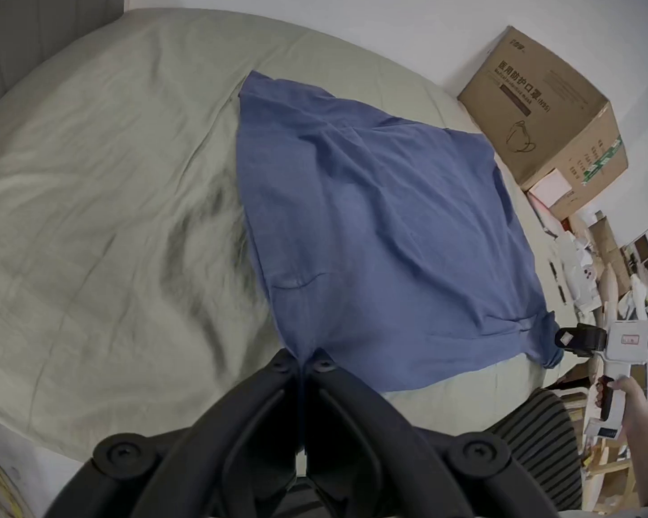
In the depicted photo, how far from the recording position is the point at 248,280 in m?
0.23

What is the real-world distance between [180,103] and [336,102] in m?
0.27

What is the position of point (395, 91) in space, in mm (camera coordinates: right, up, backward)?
(223, 488, -631)

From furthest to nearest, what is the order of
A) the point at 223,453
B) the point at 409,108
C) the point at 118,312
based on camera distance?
1. the point at 409,108
2. the point at 118,312
3. the point at 223,453

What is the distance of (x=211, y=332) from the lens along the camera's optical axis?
202mm

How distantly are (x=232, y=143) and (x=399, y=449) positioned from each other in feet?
1.16

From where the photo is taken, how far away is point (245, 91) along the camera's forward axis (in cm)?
35.7

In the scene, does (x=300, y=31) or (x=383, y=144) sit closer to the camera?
(x=383, y=144)

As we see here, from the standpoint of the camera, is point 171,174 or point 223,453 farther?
point 171,174

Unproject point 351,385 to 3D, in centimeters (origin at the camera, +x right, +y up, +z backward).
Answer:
(1.0, -4.3, -8.0)

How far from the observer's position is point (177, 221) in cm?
22.8

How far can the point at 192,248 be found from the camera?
22.6cm

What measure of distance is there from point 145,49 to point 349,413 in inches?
29.80

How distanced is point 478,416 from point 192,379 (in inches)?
14.38

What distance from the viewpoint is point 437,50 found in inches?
30.81

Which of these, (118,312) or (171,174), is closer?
(118,312)

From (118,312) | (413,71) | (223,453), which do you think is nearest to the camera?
(223,453)

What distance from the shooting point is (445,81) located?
0.92m

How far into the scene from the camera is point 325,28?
2.346ft

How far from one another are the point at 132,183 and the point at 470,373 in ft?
1.62

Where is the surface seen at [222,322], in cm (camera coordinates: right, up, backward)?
(-8.9, -5.7, -21.0)

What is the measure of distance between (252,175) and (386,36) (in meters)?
0.98

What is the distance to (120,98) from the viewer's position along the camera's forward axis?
0.27 meters
